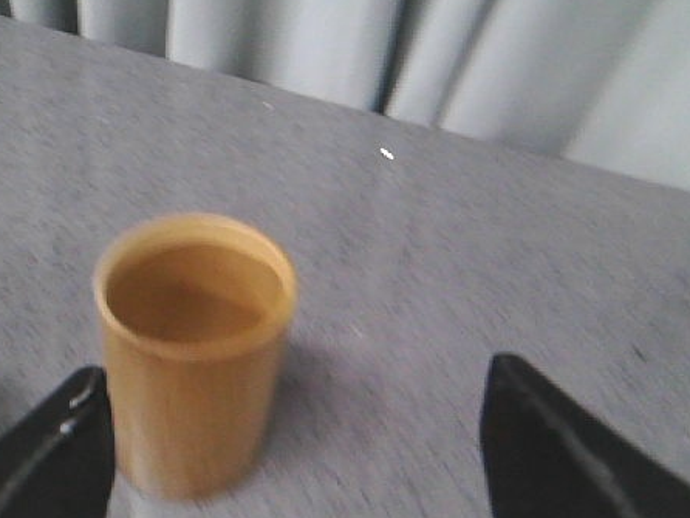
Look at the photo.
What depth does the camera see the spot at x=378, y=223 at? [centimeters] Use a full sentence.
The estimated depth of the spot at x=378, y=223 from the camera is 54.5 cm.
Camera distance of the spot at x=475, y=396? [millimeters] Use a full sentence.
Measured from the camera, the spot at x=475, y=396 is 457 mm away.
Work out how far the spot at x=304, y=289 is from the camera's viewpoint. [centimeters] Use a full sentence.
The spot at x=304, y=289 appears at a camera distance of 49.0 cm.
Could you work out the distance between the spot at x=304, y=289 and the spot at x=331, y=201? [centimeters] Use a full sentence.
The distance of the spot at x=304, y=289 from the spot at x=331, y=201 is about 8.8 cm.
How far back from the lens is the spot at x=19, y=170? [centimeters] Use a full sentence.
From where the picture was taken, the spot at x=19, y=170 is about 51.8 cm away.
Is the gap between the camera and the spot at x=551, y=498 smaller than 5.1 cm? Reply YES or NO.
NO.
